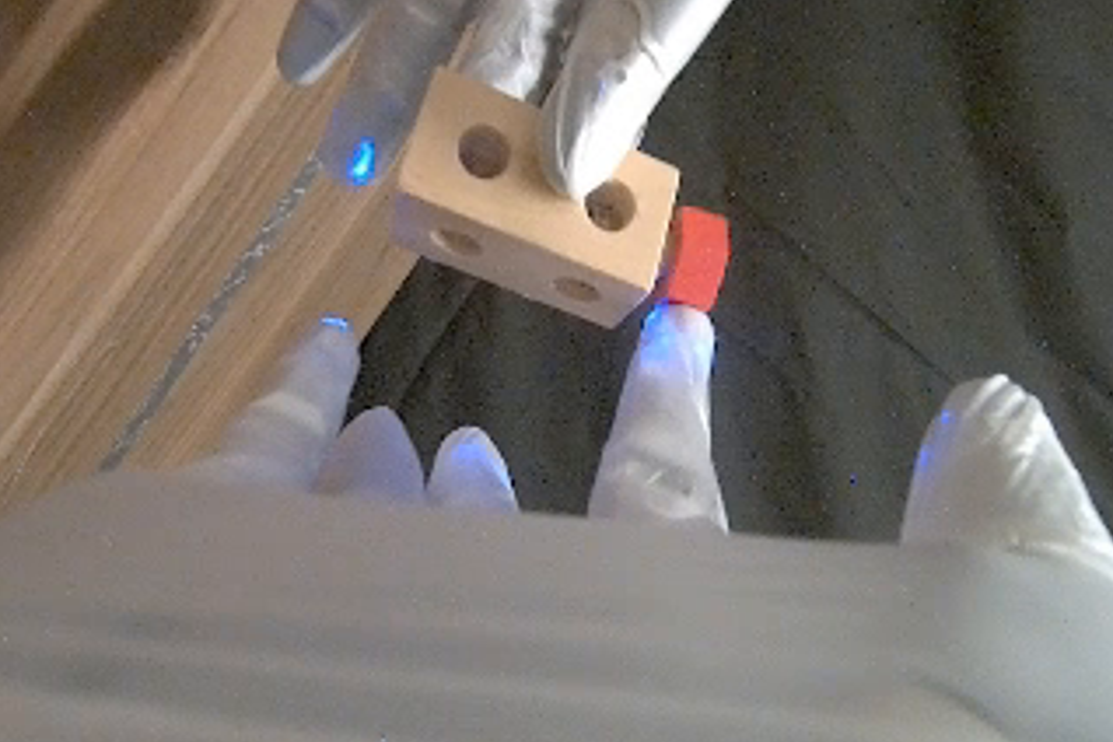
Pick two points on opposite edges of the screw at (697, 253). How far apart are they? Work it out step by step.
Actual span ≈ 2.3 cm
Edge pixels: (684, 305), (708, 210)
Span in the image = √((708 - 684)² + (305 - 210)²) = 98 px
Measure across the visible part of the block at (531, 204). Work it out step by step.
Actual span ≈ 6.3 cm
Edge pixels: (403, 150), (664, 261)
Span in the image = √((664 - 403)² + (261 - 150)²) = 284 px
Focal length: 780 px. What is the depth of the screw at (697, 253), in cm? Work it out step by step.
Distance from the camera = focal length × actual span / span in the image = 780 × 2.3 / 98 = 18.3 cm
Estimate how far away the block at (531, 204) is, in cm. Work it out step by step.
Distance from the camera = focal length × actual span / span in the image = 780 × 6.3 / 284 = 17.3 cm
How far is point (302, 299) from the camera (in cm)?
50.4
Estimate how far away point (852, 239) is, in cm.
70.4
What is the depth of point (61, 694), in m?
0.060
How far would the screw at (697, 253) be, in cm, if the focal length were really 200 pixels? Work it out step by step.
Distance from the camera = focal length × actual span / span in the image = 200 × 2.3 / 98 = 4.7 cm
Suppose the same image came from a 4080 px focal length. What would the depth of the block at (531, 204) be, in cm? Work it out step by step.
Distance from the camera = focal length × actual span / span in the image = 4080 × 6.3 / 284 = 90.5 cm
